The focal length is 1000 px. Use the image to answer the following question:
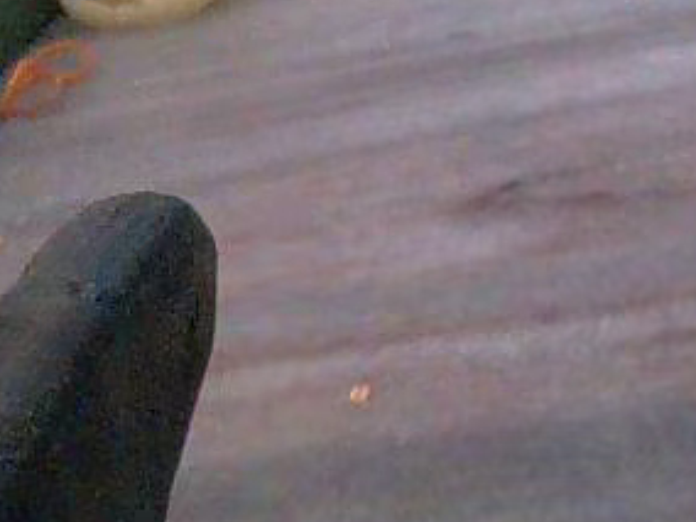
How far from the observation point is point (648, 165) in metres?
0.187

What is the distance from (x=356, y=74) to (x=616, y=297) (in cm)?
11.0

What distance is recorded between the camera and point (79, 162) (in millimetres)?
242

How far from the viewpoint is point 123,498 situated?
8.0 centimetres

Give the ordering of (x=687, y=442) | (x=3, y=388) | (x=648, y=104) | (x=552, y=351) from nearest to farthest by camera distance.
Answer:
(x=3, y=388), (x=687, y=442), (x=552, y=351), (x=648, y=104)

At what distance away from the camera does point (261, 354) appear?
17.1cm

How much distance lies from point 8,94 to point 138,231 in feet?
0.665

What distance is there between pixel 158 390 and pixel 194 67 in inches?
7.79

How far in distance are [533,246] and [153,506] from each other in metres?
0.104

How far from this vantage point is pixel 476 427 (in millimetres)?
146

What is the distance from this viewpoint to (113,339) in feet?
0.255

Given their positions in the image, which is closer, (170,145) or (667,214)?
(667,214)

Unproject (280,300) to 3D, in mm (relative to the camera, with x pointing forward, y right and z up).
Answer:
(181, -12, -7)

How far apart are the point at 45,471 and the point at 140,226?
0.102 ft

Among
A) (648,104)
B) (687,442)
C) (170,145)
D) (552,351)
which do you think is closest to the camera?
(687,442)

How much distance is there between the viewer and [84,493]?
0.073 m

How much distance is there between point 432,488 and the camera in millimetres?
139

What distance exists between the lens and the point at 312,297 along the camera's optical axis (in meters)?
0.179

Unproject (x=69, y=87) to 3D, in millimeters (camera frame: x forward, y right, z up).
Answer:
(279, -75, 48)

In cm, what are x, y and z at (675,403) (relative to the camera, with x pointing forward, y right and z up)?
(13.9, 4.7, -2.1)

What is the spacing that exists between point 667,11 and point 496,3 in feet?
0.158

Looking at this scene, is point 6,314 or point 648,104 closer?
point 6,314

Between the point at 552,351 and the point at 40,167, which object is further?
the point at 40,167
